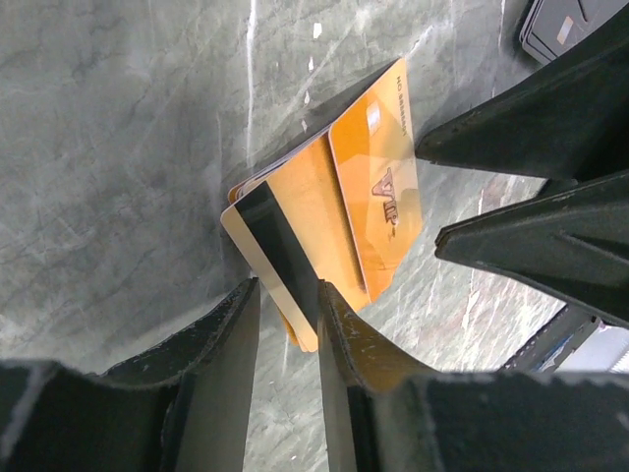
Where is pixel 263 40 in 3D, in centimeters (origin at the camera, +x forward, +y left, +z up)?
(12.3, 1.5, 5.7)

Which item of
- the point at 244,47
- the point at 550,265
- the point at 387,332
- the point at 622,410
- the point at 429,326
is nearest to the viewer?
the point at 622,410

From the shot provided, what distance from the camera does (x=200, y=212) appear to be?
0.13 metres

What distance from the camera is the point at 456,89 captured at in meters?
0.19

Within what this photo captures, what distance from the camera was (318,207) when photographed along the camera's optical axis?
0.500 ft

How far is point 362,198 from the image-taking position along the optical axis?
165mm

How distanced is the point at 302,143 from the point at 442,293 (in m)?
0.15

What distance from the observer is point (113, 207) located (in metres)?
0.12

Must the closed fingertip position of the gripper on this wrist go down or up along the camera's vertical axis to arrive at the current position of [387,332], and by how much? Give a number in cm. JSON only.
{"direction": "down", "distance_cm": 3.6}

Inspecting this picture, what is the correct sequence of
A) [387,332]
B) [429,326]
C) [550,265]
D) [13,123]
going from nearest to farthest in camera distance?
[13,123] < [550,265] < [387,332] < [429,326]

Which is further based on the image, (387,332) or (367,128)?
(387,332)

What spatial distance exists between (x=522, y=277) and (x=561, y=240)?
0.064 ft

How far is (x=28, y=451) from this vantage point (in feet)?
0.10

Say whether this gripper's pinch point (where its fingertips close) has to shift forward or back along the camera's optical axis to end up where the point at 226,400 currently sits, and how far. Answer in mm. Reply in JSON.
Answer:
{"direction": "back", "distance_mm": 60}

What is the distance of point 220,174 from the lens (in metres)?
0.13

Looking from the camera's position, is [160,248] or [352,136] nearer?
[160,248]

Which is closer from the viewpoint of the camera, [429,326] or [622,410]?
[622,410]

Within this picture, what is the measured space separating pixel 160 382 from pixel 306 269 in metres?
0.10

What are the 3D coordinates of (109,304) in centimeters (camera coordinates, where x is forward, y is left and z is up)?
(12.6, 6.2, -2.1)

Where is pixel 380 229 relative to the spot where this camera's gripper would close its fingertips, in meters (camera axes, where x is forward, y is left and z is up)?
(0.031, -0.037, 0.021)

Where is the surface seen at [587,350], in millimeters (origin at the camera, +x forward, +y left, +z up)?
(609, -391, -164)

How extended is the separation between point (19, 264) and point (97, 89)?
0.05 m

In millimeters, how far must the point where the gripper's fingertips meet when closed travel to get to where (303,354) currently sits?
60

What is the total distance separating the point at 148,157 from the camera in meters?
0.12

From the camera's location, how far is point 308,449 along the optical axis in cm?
23.6

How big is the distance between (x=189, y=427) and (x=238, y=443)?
52 mm
